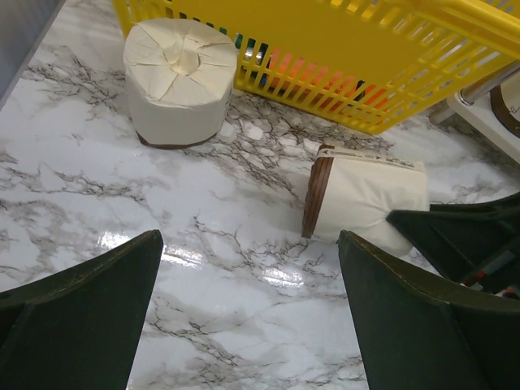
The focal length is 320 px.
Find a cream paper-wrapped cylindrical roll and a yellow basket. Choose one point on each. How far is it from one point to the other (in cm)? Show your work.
Cream paper-wrapped cylindrical roll: at (179, 60), depth ≈ 32.4 cm
Yellow basket: at (363, 64), depth ≈ 34.7 cm
Difference across the image ≈ 19.6 cm
Depth difference = 34.7 - 32.4 = 2.3 cm
Total distance = √(difference across the image² + depth difference²) = √(19.6² + 2.3²) = 19.7 cm
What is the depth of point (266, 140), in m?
0.44
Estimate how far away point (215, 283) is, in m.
0.37
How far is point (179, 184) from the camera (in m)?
0.39
